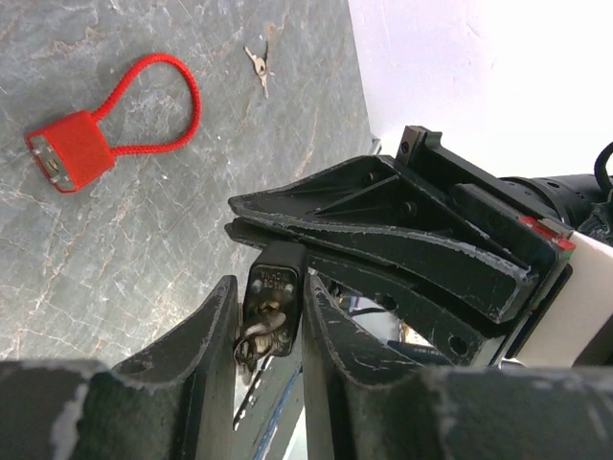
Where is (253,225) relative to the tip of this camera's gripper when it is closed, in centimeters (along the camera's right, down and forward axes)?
(-1.0, -2.1, 3.6)

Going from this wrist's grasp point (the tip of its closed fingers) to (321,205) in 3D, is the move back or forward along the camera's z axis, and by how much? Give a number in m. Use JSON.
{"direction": "forward", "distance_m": 0.047}

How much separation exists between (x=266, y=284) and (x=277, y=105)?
0.329m

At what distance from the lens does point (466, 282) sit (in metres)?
0.158

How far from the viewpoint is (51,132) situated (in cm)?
18.9

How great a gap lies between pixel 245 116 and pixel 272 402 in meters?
0.293

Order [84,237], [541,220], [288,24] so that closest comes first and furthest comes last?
[541,220] → [84,237] → [288,24]

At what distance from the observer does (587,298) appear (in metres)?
0.151

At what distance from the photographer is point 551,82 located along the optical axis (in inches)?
24.60

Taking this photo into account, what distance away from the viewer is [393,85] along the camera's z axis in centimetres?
69.5

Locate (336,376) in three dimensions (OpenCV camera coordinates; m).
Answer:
(0.005, 0.023, 0.065)

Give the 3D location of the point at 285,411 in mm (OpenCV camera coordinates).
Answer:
(-24, 202, 460)

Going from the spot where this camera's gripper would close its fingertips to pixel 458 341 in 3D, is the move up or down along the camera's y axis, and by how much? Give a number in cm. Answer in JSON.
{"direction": "down", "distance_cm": 2.5}

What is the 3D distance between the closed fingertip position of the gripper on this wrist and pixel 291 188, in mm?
63

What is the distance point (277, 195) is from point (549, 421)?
16.9 centimetres

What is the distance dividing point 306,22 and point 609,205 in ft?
1.266

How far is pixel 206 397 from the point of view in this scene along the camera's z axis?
2.77 inches

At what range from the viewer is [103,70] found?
23.4 centimetres

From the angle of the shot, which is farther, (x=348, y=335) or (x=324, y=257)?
(x=324, y=257)

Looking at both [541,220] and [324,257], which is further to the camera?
[324,257]

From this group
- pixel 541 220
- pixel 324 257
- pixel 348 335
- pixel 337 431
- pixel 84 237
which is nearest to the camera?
pixel 337 431

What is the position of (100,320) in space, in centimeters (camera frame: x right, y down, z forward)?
(-12.4, 5.4, 23.8)

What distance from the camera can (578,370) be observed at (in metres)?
0.036

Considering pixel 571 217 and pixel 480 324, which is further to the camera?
pixel 571 217

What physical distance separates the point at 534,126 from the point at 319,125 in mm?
369

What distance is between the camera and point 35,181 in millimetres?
200

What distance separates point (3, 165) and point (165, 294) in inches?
5.30
